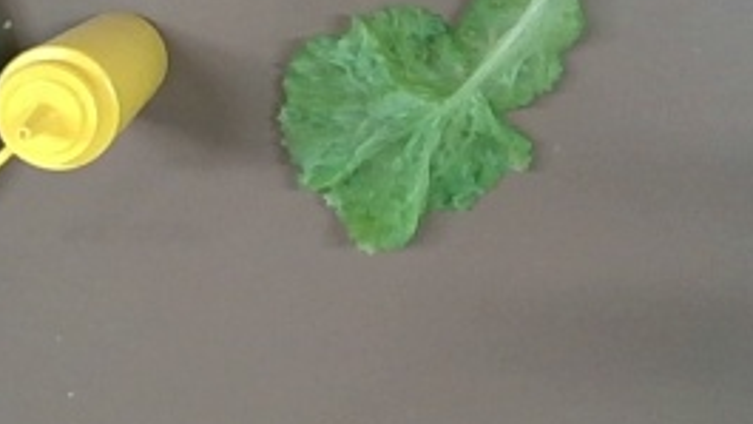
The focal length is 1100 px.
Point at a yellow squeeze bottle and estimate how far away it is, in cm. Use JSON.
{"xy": [66, 98], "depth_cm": 40.0}
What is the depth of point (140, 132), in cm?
55.8
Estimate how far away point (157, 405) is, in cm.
58.9
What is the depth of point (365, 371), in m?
0.58
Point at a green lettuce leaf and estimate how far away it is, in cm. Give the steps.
Position in the image: (393, 126)
Edge pixels: (294, 159), (562, 71)
Span in pixels = sqrt((562 - 294)**2 + (159 - 71)**2) = 282 px
Physical span ~ 13.7 cm
Depth = focal length * physical span / span in pixels = 1100 * 13.7 / 282 = 53.4 cm
